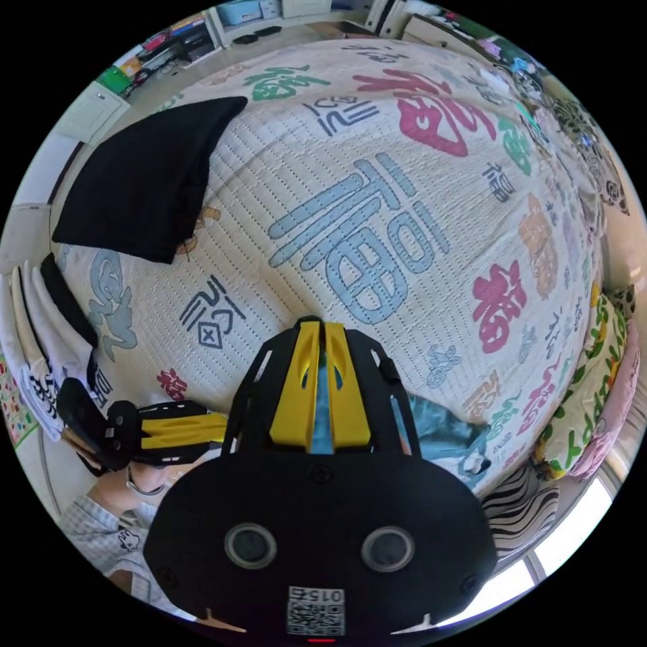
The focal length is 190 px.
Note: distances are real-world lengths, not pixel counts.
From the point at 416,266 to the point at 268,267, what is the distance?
15.6 centimetres

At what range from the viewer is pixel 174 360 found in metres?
0.20

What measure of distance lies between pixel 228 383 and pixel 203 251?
6.20 inches

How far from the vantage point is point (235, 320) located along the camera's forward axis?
193 millimetres

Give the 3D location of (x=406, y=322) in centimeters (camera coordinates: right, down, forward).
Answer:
(9.8, -0.9, 20.2)

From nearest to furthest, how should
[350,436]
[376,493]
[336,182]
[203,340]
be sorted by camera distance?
1. [376,493]
2. [350,436]
3. [336,182]
4. [203,340]

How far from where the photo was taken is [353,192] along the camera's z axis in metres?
0.16

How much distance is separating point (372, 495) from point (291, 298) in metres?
0.17

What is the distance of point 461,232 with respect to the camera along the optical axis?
167mm

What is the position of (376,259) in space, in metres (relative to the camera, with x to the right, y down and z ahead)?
(0.057, -0.072, 0.181)

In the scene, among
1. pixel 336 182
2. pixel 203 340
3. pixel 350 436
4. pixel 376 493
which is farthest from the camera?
pixel 203 340

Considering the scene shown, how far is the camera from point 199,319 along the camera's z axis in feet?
0.62

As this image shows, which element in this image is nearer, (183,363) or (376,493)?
(376,493)

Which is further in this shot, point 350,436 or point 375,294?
point 375,294

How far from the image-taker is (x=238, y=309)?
7.47 inches

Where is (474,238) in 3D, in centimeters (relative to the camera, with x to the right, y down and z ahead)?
(18.5, -10.9, 16.7)

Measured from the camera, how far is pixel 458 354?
213mm

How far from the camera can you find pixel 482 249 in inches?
6.77

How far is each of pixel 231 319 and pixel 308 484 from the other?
0.18 m

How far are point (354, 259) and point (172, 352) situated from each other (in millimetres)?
248

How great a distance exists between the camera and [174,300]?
183 millimetres

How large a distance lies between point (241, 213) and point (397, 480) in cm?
22.4

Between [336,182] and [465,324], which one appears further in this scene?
[465,324]
